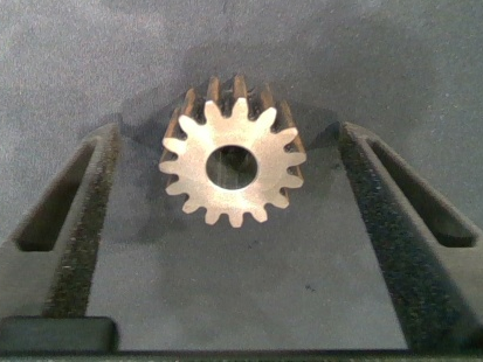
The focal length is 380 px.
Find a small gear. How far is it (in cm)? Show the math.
Location: (239, 181)
Endpoints: (162, 141), (302, 161)
Size in pixels = sqrt((302 - 162)^2 + (161 - 141)^2) = 141 px
True size ≈ 3.9 cm
Distance = focal length * true size / size in pixels = 380 * 3.9 / 141 = 10.5 cm
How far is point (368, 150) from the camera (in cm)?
10.5
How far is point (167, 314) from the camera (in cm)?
17.5
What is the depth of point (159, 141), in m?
0.136
